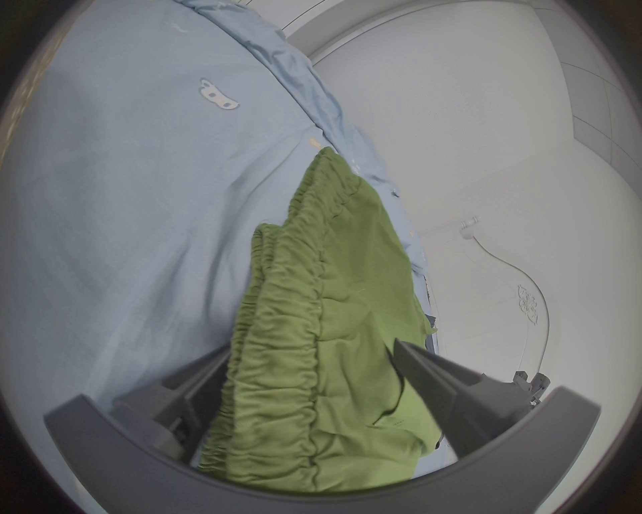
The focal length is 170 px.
Operator: I need to know if point (430, 262) is closer than 400 millimetres to the camera. Format: JSON
Robot: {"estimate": false}
Operator: Guess how far point (188, 258) is from the lens. Report lengths in millimetres. Format: JSON
Robot: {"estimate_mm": 64}
Operator: Order point (434, 284) and point (198, 239) by distance to the camera: which is closest? Format: JSON
Robot: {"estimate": "point (198, 239)"}
Operator: Check whether the distance from the camera to point (425, 231) is below 2000 millimetres. Format: JSON
Robot: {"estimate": true}
